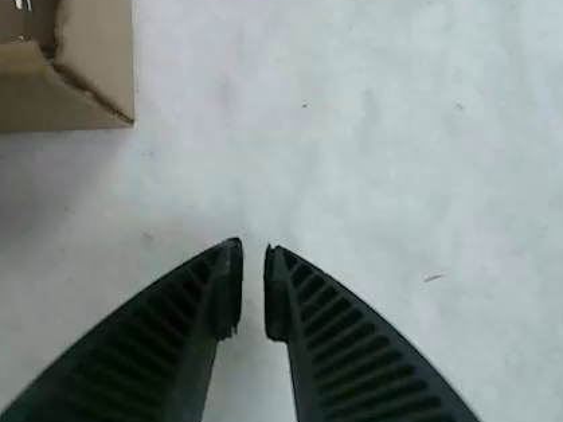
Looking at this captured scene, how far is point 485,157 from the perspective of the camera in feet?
0.603

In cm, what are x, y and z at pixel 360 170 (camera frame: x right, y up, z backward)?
(2.4, 1.2, -18.1)

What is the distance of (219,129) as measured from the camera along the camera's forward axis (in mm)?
180

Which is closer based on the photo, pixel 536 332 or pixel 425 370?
pixel 425 370

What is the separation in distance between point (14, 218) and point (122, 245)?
0.033m

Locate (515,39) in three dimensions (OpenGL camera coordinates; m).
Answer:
(0.071, 0.052, -0.187)

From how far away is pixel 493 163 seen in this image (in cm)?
18.4

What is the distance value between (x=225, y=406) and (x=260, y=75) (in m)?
0.096

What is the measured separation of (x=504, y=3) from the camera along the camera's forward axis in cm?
18.9

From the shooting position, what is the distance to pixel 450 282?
0.589 ft

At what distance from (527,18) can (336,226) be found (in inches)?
3.44

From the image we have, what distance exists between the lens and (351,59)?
184mm

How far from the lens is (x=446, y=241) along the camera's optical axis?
18.1 cm

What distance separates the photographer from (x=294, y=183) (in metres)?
0.180

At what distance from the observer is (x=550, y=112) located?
0.187m

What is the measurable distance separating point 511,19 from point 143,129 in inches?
4.61

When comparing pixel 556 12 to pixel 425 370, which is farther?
pixel 556 12

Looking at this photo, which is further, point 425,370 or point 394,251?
point 394,251

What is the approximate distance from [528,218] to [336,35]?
0.079 m

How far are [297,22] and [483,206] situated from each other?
7.8 centimetres

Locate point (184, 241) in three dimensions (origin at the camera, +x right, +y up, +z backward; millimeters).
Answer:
(-28, -9, -176)
